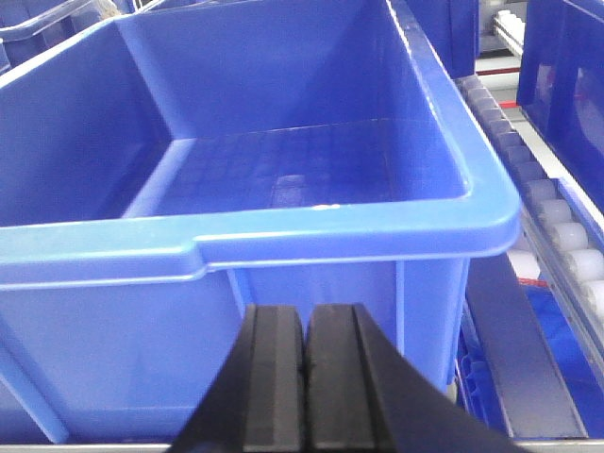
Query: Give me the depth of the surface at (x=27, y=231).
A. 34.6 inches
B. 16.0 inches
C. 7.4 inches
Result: C. 7.4 inches
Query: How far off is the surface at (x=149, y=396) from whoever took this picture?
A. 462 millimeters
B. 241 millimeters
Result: B. 241 millimeters
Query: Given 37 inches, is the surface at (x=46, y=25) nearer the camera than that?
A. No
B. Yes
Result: B. Yes
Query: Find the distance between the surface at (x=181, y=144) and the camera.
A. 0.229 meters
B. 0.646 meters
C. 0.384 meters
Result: B. 0.646 meters
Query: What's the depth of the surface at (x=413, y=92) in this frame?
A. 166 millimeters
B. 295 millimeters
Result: B. 295 millimeters
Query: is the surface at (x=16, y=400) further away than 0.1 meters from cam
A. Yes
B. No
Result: A. Yes
